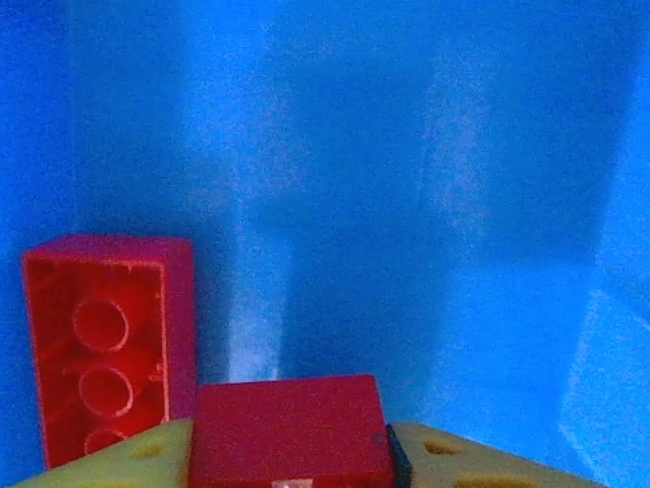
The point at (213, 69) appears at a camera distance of 4.6 inches.
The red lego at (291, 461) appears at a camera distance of 3.1 inches.
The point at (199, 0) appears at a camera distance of 4.4 inches.
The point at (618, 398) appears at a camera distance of 4.4 inches.
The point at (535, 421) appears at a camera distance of 5.3 inches.
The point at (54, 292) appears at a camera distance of 4.3 inches.
